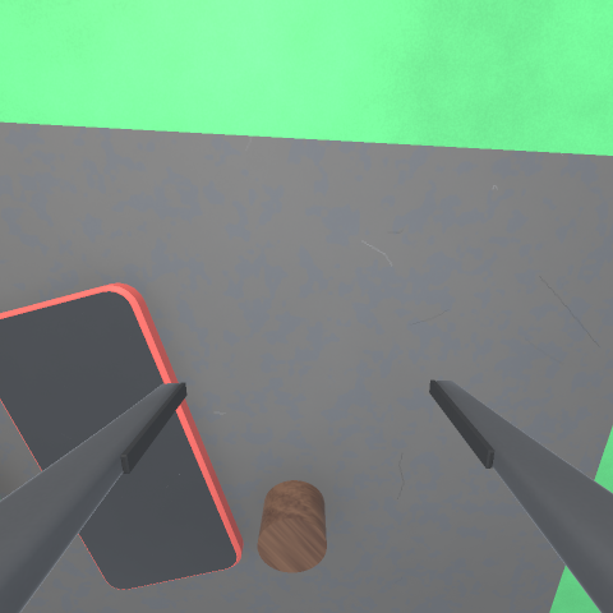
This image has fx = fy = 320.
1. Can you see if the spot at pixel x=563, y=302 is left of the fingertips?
No
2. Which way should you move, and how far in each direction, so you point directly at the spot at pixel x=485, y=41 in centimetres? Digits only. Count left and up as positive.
-6.1, +11.6
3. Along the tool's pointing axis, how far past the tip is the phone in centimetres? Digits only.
2.0
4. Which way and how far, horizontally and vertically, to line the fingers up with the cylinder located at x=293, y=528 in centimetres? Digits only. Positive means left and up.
+0.7, -7.0
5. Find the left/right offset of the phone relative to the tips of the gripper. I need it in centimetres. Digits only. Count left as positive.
+9.3
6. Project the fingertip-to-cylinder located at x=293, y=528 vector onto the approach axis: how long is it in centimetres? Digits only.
0.8
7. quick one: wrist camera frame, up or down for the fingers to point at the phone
down
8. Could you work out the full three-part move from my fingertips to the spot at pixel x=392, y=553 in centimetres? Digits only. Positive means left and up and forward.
-4.4, -11.2, +3.0
